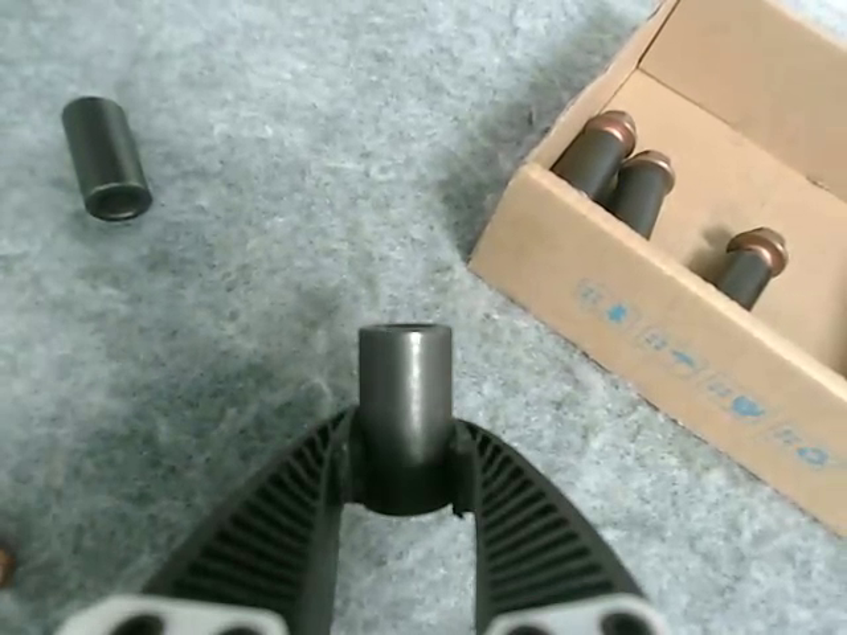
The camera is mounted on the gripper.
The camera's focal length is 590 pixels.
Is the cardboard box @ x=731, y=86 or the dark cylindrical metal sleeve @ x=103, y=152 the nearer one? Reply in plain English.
Of the cardboard box @ x=731, y=86 and the dark cylindrical metal sleeve @ x=103, y=152, nearest the camera position is the dark cylindrical metal sleeve.
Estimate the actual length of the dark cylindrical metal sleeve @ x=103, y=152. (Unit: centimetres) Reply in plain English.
The overall length of the dark cylindrical metal sleeve @ x=103, y=152 works out to 3.8cm.
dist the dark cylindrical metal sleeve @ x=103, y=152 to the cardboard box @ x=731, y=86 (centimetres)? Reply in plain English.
The distance separating the dark cylindrical metal sleeve @ x=103, y=152 and the cardboard box @ x=731, y=86 is roughly 24.0cm.
